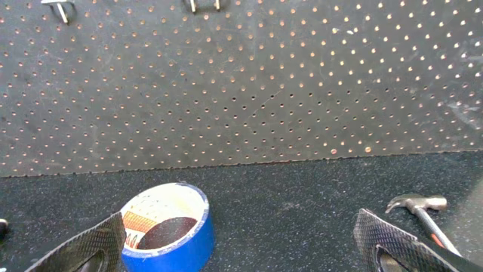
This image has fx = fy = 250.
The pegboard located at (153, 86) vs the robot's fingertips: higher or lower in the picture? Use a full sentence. In the picture, the pegboard located at (153, 86) appears higher than the robot's fingertips.
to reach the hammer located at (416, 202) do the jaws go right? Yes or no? yes
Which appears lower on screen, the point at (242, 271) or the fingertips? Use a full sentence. In the photo, the point at (242, 271) appears lower than the fingertips.
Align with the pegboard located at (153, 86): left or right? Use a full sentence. To bring the tool in line with the pegboard, nudge it left.
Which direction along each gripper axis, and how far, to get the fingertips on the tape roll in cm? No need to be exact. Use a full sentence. The gripper-frame move from the fingertips to the tape roll is 9 centimeters left, 14 centimeters down and 13 centimeters forward.
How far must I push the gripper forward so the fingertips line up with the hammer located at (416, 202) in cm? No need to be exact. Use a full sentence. Along the gripper's pointing direction, the hammer located at (416, 202) lies ahead of the fingertips by 13 centimeters.
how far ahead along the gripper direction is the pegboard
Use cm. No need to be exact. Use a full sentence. The fingertips would draw even with the pegboard after a forward move of 25 centimeters.
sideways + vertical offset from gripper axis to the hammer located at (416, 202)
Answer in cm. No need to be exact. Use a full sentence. The in-plane displacement from the gripper axis to the hammer located at (416, 202) amounts to 19 centimeters right and 11 centimeters down.
